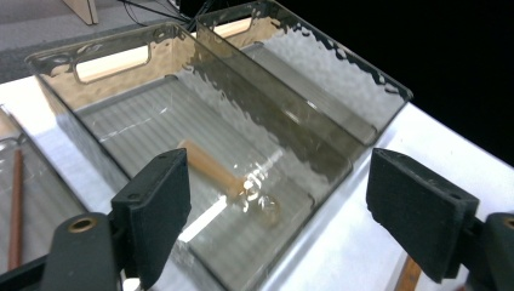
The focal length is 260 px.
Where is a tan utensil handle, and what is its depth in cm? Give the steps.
Location: (200, 160)
Edge pixels: (182, 142), (241, 191)
Apparent size = √((241 - 182)² + (191 - 142)²) = 77 px
Physical size ≈ 8.5 cm
Distance from the camera = focal length · physical size / apparent size = 260 · 8.5 / 77 = 28.7 cm
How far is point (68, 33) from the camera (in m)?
1.41
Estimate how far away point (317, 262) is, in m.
0.25
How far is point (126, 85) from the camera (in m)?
0.32
